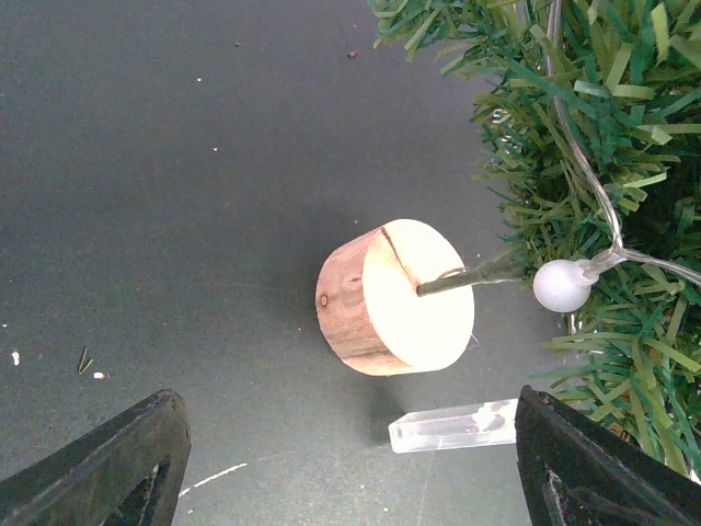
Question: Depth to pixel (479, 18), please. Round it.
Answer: 15cm

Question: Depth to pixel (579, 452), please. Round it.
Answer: 7cm

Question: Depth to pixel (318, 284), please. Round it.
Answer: 28cm

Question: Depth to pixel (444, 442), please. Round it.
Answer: 26cm

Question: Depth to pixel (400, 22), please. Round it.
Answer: 17cm

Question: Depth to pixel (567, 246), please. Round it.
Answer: 14cm

